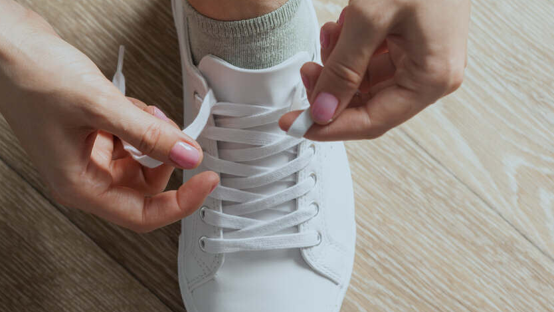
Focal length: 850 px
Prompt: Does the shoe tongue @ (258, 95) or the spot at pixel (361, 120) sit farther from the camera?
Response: The shoe tongue @ (258, 95) sits farther back.

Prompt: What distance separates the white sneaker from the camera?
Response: 50.3 cm from the camera.

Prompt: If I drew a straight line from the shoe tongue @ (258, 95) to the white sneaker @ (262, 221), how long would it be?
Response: Around 7.6 cm.

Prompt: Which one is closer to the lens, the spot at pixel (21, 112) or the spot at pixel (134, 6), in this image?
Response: Pretty sure it's the spot at pixel (21, 112).

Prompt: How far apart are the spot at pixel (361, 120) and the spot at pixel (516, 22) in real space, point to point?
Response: Roughly 22.4 cm in a straight line.

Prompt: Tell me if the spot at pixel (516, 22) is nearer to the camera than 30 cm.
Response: no

